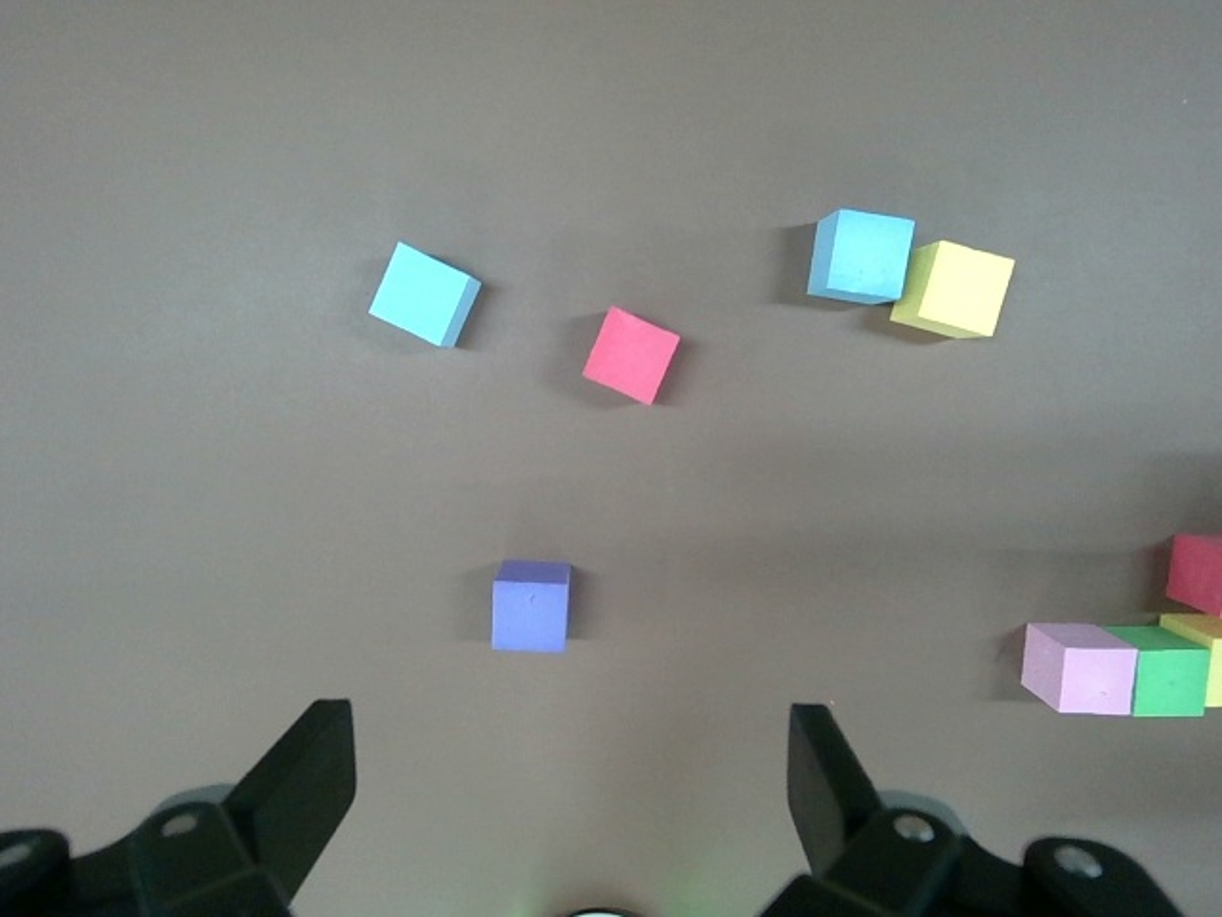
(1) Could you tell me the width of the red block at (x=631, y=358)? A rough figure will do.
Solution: 2 inches
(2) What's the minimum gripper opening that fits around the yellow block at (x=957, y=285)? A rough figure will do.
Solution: 3 inches
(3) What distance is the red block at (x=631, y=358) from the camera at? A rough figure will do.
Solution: 23 inches
